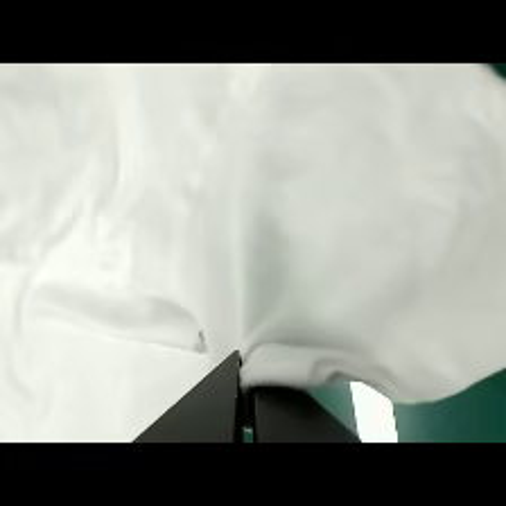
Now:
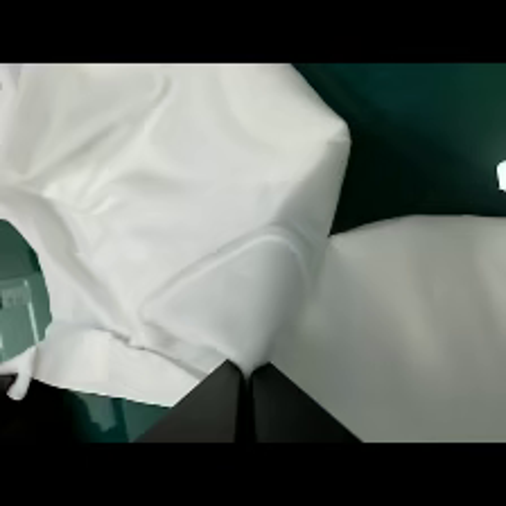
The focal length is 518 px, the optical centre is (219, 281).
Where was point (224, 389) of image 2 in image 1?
on the gripper
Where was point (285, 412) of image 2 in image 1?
on the gripper
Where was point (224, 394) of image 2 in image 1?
on the gripper
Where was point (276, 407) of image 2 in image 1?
on the gripper
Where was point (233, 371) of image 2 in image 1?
on the gripper
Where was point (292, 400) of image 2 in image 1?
on the gripper
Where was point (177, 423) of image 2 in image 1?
on the gripper
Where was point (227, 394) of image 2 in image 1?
on the gripper
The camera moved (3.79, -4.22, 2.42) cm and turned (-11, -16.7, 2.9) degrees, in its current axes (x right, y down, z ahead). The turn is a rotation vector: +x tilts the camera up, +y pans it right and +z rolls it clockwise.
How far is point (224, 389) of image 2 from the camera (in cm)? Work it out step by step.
Same point in image 1: it moves with the camera, so can't triangulate
Depth ≈ 13.2 cm
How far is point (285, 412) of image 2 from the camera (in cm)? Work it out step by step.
Same point in image 1: it moves with the camera, so can't triangulate
Depth ≈ 11.9 cm
